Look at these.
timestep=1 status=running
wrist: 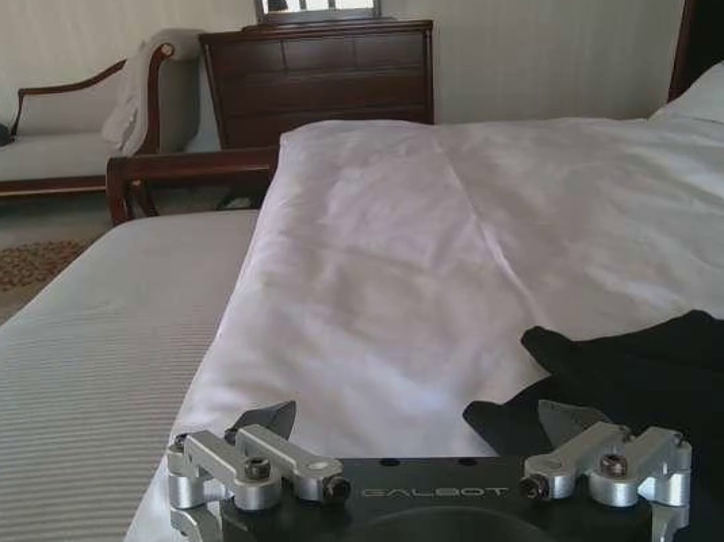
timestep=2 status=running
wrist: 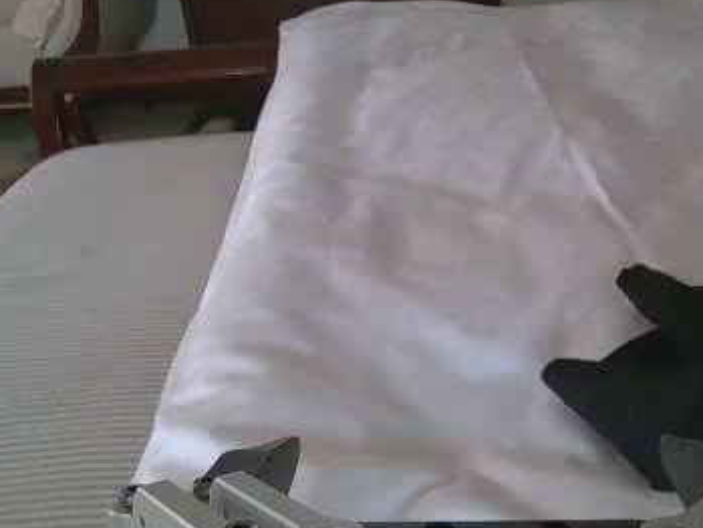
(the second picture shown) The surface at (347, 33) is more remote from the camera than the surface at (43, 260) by twenty-five centimetres.
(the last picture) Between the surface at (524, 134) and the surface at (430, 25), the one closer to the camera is the surface at (524, 134).
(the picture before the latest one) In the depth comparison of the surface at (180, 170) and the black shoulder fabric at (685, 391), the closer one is the black shoulder fabric at (685, 391).
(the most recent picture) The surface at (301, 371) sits forty-seven centimetres from the camera.
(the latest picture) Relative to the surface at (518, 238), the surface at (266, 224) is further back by ten centimetres.
